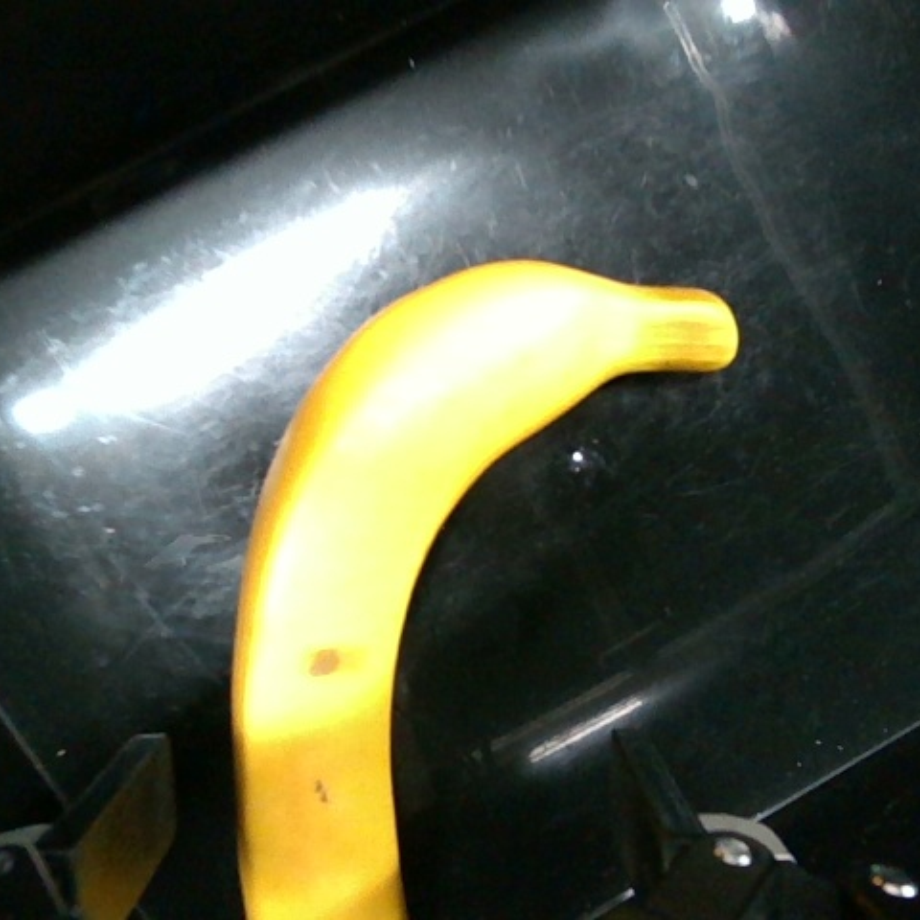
- which direction should the robot hand go, and how much, to face the banana at pixel column 380, row 574 straight on
- 0.002 metres left and 0.044 metres up
